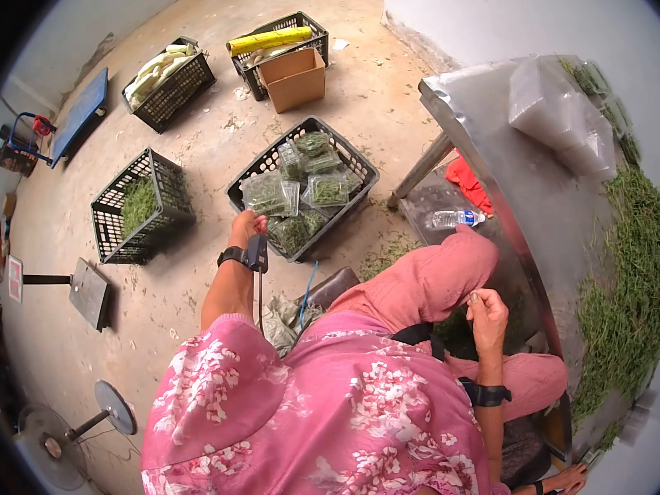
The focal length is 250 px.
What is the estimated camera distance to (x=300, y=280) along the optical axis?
3.594 ft

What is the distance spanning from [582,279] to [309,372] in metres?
0.514

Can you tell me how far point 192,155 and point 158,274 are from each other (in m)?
0.652

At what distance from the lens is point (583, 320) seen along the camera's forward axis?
288 millimetres

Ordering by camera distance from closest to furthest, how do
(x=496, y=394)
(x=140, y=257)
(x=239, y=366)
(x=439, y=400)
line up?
1. (x=239, y=366)
2. (x=439, y=400)
3. (x=496, y=394)
4. (x=140, y=257)

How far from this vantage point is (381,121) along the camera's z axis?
1139 millimetres

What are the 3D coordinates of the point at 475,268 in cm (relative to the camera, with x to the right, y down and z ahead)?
(28.4, 4.0, 43.7)

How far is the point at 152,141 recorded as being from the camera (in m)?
1.138

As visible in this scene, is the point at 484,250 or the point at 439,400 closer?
the point at 439,400

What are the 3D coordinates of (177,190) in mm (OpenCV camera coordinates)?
(-746, -279, 1049)

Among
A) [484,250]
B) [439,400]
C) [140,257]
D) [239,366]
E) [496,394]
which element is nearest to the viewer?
[239,366]

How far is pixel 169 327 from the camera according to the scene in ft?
3.669

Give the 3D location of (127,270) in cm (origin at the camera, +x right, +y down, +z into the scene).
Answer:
(-120.0, 12.0, 113.3)

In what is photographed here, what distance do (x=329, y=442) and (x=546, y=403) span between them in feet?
1.461

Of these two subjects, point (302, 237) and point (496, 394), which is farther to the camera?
point (302, 237)

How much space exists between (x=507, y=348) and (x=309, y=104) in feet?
5.132

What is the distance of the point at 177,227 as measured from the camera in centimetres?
108.7

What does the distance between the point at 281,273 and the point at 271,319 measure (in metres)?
0.466

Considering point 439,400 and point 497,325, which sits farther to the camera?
point 497,325

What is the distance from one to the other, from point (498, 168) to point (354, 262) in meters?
0.833

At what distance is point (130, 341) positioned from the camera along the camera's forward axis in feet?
3.684

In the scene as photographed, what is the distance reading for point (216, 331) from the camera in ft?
0.763

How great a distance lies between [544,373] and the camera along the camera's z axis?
0.291 m
